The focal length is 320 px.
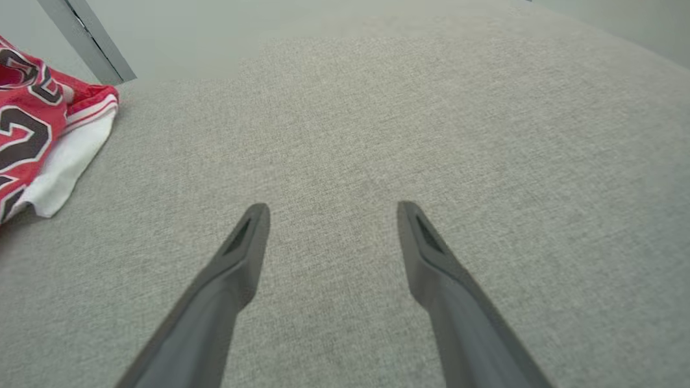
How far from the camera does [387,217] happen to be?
6.60 inches

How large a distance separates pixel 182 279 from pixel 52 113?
7.64 inches

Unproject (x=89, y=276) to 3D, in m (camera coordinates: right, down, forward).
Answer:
(-0.143, 0.046, 0.168)

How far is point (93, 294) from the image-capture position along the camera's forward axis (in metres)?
0.16

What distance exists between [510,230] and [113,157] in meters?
0.27

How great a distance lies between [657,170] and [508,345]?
0.544ft

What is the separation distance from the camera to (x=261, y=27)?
67.5 centimetres

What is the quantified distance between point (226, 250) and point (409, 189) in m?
0.11

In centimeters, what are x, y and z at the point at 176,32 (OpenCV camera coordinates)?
(-35.0, -33.7, 62.9)

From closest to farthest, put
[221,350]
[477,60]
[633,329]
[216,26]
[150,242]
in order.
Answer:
1. [221,350]
2. [633,329]
3. [150,242]
4. [477,60]
5. [216,26]

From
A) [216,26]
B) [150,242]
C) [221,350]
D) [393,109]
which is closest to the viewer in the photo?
[221,350]

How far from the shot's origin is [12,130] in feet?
0.68

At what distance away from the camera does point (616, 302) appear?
132mm

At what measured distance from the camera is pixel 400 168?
187 mm

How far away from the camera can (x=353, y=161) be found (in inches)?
7.69

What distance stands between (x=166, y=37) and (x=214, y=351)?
755mm

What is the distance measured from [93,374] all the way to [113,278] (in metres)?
0.05

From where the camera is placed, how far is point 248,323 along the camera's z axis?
14.3cm

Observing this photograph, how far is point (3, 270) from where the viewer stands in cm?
17.8

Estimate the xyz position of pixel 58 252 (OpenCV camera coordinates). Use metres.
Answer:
(-0.176, 0.036, 0.181)

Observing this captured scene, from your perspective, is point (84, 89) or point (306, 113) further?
point (84, 89)

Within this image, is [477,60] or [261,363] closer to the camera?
[261,363]
